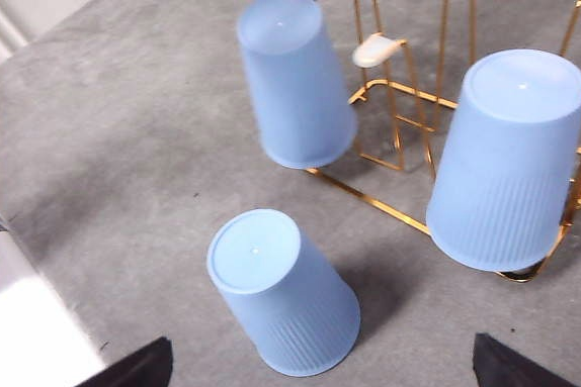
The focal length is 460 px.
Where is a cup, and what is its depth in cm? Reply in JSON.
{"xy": [282, 291], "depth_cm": 24.6}
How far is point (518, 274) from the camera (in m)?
0.32
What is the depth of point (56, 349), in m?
0.38
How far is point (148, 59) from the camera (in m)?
0.59
